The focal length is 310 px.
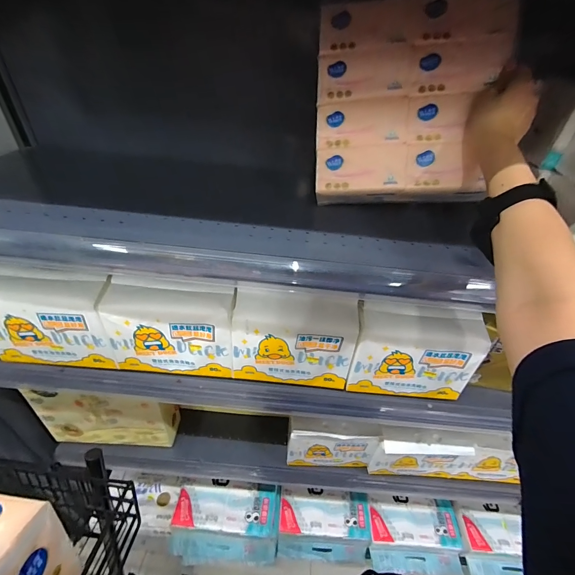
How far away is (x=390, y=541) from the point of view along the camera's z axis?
3.148ft

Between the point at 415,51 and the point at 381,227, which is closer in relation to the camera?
the point at 415,51

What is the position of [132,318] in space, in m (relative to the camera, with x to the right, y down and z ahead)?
(-0.246, 0.052, 0.507)

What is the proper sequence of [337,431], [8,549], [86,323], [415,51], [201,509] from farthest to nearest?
1. [201,509]
2. [337,431]
3. [86,323]
4. [415,51]
5. [8,549]

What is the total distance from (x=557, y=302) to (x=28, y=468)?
2.247ft

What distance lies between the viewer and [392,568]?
3.083ft

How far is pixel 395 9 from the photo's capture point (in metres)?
0.436

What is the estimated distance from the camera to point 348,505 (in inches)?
40.36

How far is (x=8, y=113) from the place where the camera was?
2.143ft

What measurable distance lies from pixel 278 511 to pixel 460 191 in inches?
42.66

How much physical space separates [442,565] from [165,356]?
1.122m

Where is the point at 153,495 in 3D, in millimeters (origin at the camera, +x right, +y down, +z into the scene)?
(-457, 713, 1031)

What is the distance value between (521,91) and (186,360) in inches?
23.91

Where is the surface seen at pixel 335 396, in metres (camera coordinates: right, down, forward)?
(0.091, 0.211, 0.585)

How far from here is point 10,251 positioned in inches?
16.78

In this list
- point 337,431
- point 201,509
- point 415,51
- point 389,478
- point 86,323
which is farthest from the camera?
point 201,509

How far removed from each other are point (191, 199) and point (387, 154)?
38.8cm

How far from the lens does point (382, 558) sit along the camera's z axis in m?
0.953

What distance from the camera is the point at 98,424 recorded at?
0.748 meters

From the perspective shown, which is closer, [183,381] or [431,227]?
[431,227]

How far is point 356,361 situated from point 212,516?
0.765 metres

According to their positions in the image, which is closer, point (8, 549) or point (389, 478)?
point (8, 549)

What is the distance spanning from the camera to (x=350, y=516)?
1.000 metres
